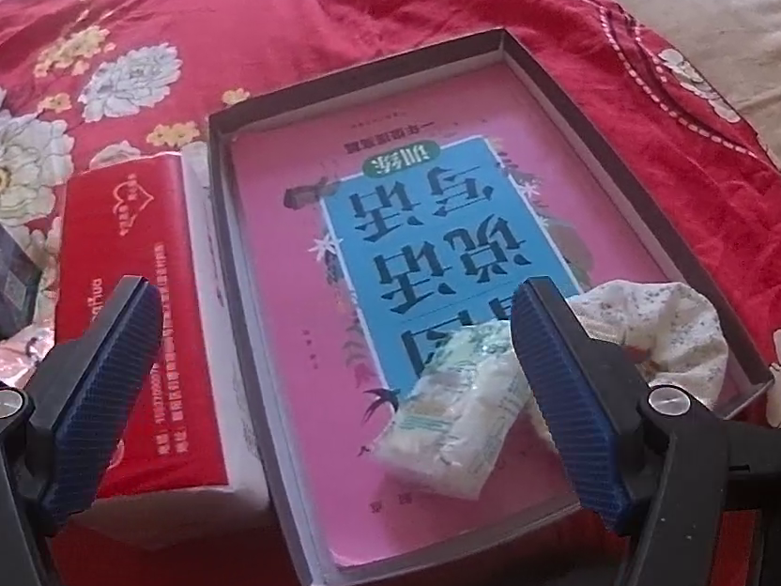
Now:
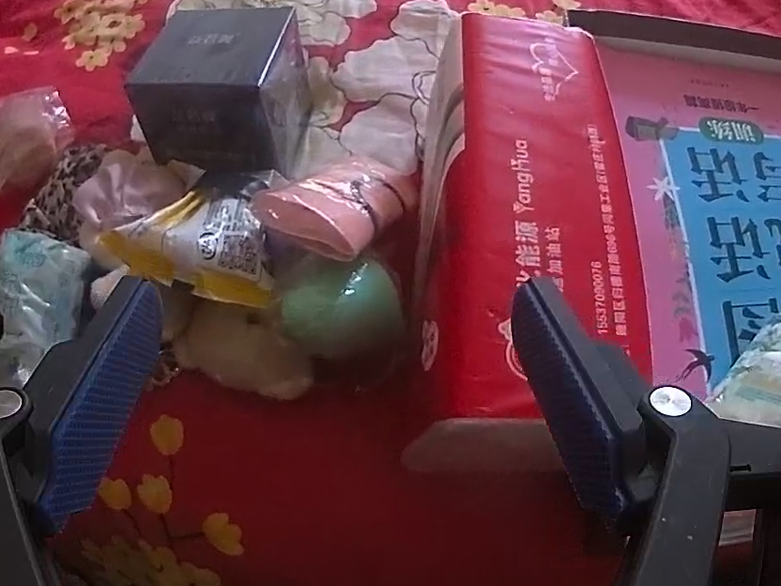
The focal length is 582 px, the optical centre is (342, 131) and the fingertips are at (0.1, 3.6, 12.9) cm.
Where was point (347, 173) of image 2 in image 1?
[33, 332]
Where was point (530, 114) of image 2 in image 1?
[106, 253]
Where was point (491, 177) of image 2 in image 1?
[72, 319]
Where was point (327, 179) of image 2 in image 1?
[15, 344]
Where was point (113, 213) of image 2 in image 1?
out of view
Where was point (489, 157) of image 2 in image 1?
[70, 303]
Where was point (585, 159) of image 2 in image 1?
[153, 276]
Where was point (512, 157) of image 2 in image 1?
[89, 296]
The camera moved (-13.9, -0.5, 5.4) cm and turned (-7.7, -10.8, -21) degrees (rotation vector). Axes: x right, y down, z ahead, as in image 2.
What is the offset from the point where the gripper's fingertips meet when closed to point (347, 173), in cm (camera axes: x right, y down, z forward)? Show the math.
Same point in image 1: (33, 332)
Lens distortion: too large to triangulate
Depth by eye ≈ 25.6 cm
Right of the camera = (x - centre x) * depth / focal length = (347 - 342) * 25.6 / 582 = 0.2 cm
Down from the camera = (y - centre y) * depth / focal length = (173 - 131) * 25.6 / 582 = 1.8 cm
Offset = (right, down, depth) - fingertips = (0.2, 1.8, 25.6) - (0.1, 3.6, 12.9) = (0.1, -1.8, 12.7) cm
Would the fingertips close on that exact spot? no
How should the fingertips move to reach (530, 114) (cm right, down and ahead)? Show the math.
Same point in image 1: (106, 253)
Lens distortion: too large to triangulate
Depth by eye ≈ 21.5 cm
Right of the camera ≈ 7.2 cm
Down from the camera ≈ -0.7 cm
Offset = (right, down, depth) - fingertips = (7.2, -0.7, 21.5) - (0.1, 3.6, 12.9) = (7.1, -4.3, 8.6) cm
Would the fingertips close on that exact spot? no
